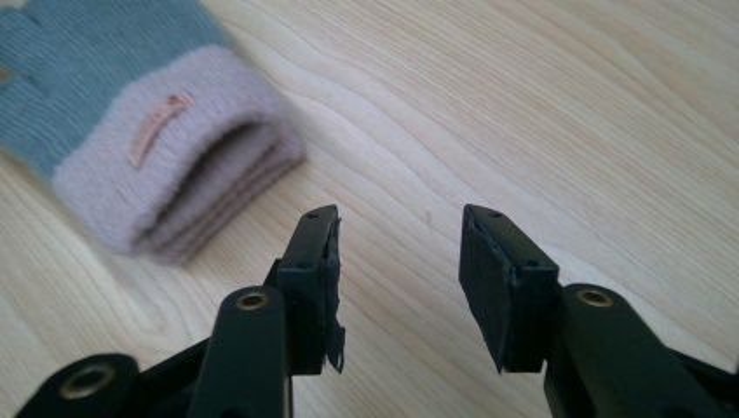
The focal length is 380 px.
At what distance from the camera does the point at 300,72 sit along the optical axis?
187 mm

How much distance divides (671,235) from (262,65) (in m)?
0.201

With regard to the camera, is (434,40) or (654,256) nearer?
(654,256)

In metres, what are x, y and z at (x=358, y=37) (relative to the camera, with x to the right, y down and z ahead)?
(-0.005, -0.088, 0.193)

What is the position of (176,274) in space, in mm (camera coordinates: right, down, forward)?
(-79, 27, 154)

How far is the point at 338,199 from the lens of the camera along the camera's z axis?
0.539 feet

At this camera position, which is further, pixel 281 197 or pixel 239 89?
pixel 281 197

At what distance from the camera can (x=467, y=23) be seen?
0.195 meters

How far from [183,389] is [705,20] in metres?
0.270

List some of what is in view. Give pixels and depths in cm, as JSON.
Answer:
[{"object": "cuff", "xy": [190, 164], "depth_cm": 12.9}, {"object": "small tag", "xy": [159, 126], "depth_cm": 13.2}]

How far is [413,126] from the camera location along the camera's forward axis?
176 mm

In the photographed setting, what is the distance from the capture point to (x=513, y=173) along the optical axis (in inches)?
6.58

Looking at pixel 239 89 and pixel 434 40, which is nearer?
pixel 239 89

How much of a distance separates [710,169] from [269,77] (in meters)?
0.206

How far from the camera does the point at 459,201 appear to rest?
6.43 inches

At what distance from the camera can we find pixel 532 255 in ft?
0.244

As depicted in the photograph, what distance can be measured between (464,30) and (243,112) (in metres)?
0.125

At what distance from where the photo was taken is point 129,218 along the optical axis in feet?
0.410
